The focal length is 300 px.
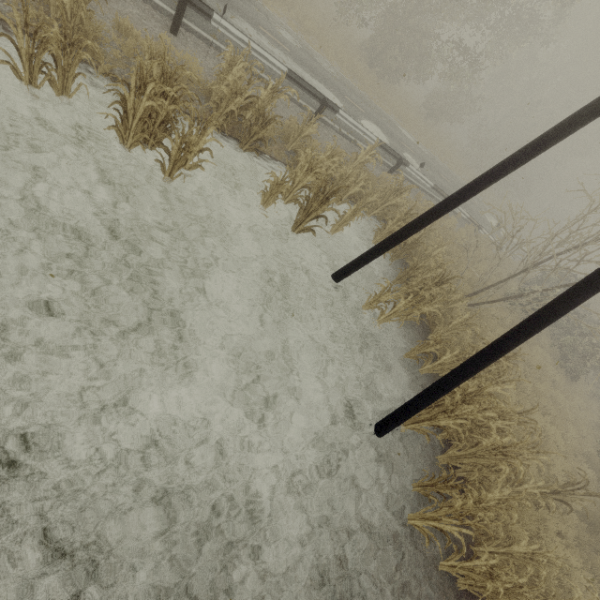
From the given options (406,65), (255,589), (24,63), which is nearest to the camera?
(255,589)

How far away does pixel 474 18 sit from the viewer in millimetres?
20609

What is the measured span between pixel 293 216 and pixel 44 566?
7734mm

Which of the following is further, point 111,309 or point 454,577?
point 454,577

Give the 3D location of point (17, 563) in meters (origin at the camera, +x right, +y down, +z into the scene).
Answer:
(-2.66, 2.48, 2.82)

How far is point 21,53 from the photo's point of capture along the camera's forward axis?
464cm

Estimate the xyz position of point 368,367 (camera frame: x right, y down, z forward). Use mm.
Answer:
(1659, 1614, 7223)

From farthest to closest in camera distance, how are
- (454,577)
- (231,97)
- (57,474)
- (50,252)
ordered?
(231,97) → (454,577) → (50,252) → (57,474)

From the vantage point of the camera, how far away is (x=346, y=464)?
5520mm

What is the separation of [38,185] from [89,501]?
452 centimetres

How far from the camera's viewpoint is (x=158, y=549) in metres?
3.46

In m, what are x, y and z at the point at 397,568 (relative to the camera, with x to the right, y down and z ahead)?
(1.67, 4.58, 5.12)

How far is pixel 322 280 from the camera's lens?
25.4 feet

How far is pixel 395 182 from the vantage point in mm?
10406

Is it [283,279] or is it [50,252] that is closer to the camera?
[50,252]

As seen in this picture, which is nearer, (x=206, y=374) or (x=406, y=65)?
(x=206, y=374)

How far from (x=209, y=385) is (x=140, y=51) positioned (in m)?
7.75

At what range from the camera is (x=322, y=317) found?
708cm

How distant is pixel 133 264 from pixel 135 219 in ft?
3.18

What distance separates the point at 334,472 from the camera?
5.30 meters

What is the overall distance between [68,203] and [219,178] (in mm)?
3355

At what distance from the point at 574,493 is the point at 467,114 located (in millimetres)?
33462

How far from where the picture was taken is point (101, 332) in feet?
13.7
